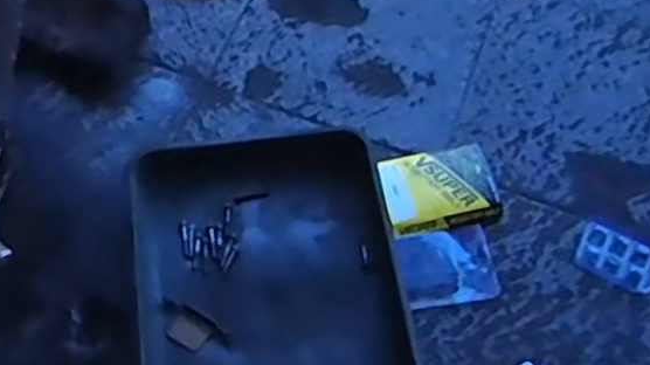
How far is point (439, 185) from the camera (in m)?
0.834
